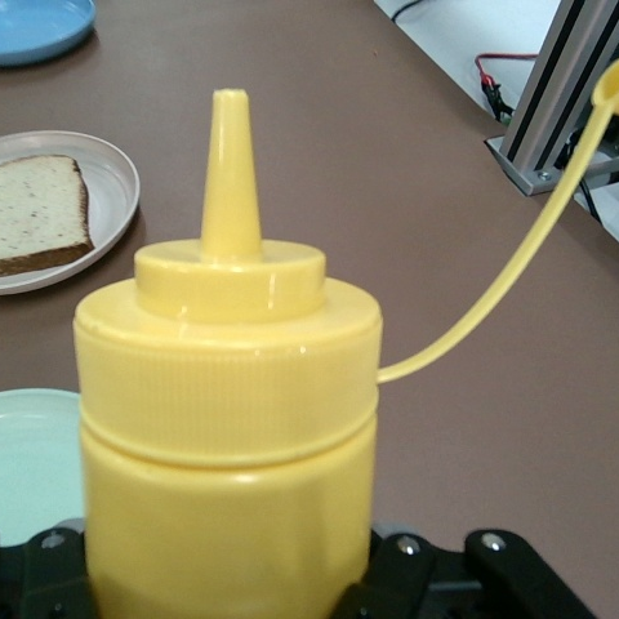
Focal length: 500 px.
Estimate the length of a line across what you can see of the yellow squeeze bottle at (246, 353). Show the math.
Physical size ≈ 5.6 cm
Edge pixels: (76, 353), (379, 353)
Size in pixels = 379 - 76 = 303 px
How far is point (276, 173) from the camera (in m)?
0.48
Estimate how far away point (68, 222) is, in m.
0.41
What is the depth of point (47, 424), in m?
0.30
